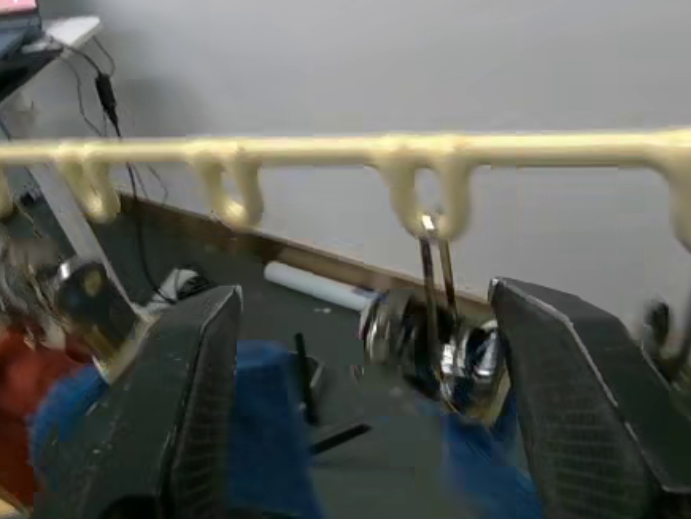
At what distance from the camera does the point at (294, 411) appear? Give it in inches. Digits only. 8.5
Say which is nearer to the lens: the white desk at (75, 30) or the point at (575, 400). point at (575, 400)
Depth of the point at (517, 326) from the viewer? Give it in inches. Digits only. 3.8
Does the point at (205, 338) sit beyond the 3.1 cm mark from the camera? Yes.
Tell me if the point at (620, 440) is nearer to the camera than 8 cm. Yes.
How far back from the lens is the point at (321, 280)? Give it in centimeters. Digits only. 128.2
